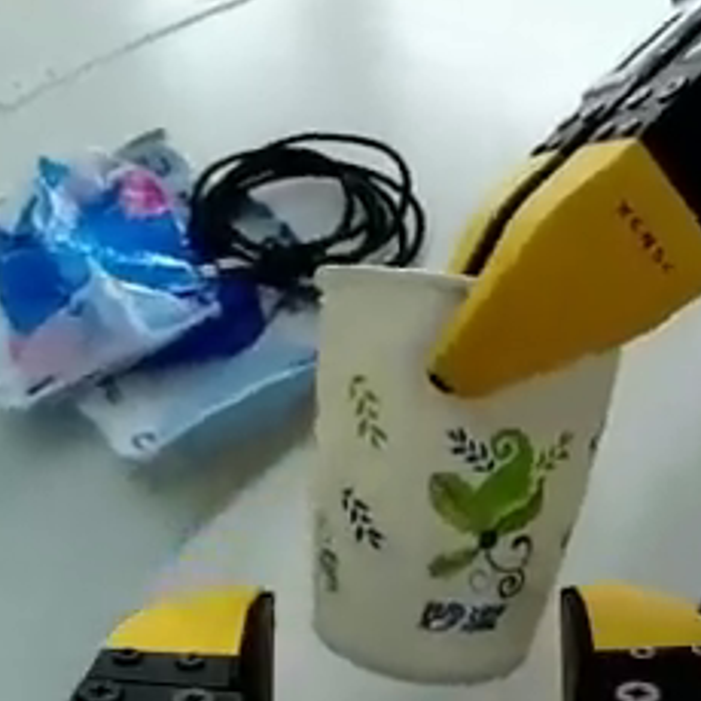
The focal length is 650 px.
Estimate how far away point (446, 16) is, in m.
0.537
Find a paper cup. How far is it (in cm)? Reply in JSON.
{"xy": [443, 498], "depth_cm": 11.3}
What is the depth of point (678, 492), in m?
0.210
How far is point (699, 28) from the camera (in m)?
0.121
